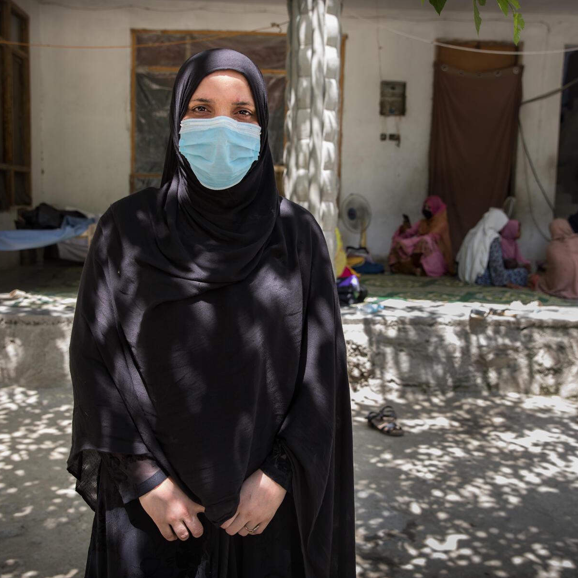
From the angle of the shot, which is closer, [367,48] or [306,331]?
[306,331]

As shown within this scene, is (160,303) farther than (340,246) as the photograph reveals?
No

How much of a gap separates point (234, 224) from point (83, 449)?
578 millimetres

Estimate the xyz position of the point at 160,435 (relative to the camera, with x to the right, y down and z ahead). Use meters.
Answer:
(-0.27, 0.31, 1.37)

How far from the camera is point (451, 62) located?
28.7 ft

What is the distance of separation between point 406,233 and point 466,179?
1.18 meters

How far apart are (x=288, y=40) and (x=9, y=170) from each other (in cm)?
447

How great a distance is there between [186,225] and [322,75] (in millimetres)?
3821

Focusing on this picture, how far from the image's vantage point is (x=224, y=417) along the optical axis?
137 centimetres

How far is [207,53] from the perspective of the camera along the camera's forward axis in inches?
55.6

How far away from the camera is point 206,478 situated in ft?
4.36

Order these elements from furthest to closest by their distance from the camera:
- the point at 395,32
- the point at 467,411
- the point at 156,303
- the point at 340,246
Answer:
1. the point at 395,32
2. the point at 340,246
3. the point at 467,411
4. the point at 156,303

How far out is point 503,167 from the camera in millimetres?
8883

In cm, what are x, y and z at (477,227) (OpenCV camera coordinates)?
(232, -76, 793)

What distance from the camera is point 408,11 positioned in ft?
28.4

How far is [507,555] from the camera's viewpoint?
273cm

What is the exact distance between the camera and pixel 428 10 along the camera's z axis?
861 centimetres

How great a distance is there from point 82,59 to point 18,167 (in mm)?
1738

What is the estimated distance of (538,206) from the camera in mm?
9024

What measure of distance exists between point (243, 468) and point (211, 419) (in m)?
0.13

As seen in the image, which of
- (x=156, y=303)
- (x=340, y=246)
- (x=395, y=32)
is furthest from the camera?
(x=395, y=32)

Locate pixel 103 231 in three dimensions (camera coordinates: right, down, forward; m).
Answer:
(-0.41, -0.13, 1.41)

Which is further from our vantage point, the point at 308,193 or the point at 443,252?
the point at 443,252
